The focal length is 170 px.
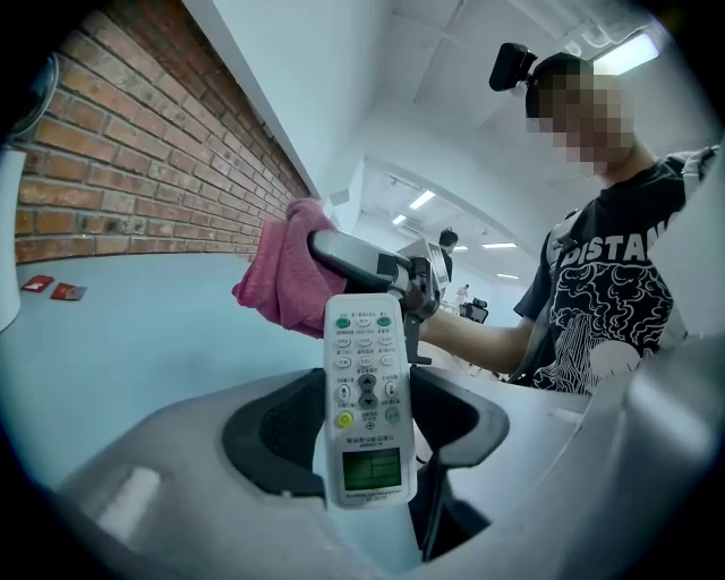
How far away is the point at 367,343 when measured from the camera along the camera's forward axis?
4.10 inches

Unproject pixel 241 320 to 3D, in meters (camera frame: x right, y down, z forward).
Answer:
(-0.273, 0.077, 0.325)

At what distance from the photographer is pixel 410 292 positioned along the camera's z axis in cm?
17.1

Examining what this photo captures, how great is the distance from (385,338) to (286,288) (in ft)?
0.224

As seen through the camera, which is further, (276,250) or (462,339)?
(462,339)

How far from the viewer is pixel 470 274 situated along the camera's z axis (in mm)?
5272

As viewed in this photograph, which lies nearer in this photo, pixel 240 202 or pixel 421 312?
pixel 421 312

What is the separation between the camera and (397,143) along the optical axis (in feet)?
5.393

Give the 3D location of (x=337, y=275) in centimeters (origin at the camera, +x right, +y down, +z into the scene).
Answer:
(-2.2, -0.7, 12.7)

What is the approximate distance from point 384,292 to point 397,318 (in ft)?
0.145

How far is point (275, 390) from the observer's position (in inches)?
2.75

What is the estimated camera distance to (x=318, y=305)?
10.3cm

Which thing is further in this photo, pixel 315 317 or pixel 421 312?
pixel 421 312

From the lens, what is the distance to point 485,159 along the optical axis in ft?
5.418

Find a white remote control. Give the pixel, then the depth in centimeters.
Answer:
(365, 391), 9.5 centimeters

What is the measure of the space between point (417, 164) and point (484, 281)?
5.191 metres

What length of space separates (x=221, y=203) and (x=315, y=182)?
2.802ft

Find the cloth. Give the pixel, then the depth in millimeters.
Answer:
(289, 269), 99 millimeters

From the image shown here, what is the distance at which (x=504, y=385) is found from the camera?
63 millimetres
